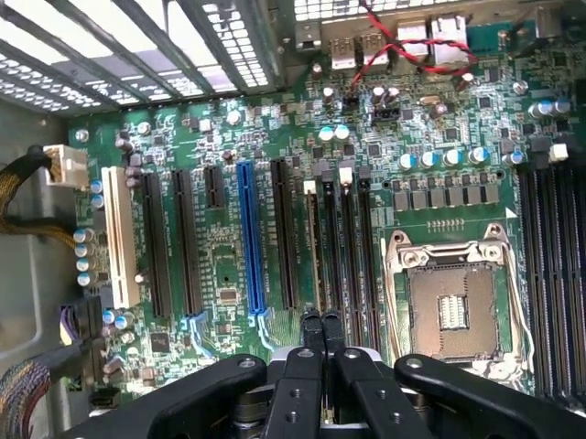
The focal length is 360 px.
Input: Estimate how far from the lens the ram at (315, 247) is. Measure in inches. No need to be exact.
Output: ~9 inches.
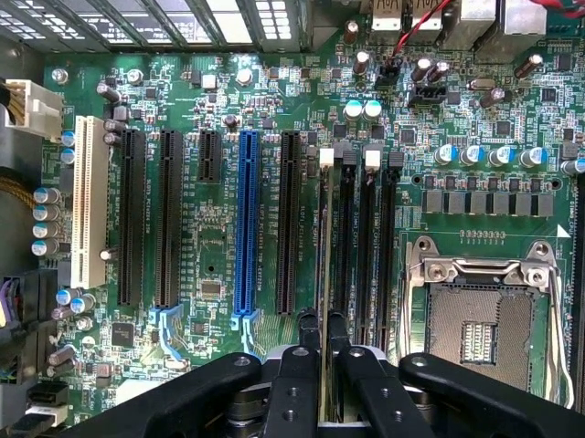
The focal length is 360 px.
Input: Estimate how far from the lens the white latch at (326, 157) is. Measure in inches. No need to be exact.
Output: ~6 inches.
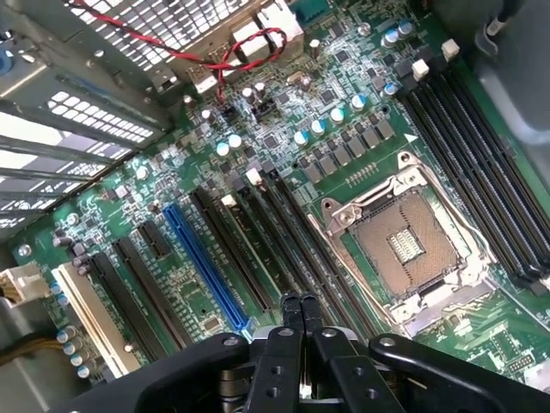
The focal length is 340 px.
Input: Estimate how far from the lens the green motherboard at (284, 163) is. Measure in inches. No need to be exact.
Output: ~9 inches.
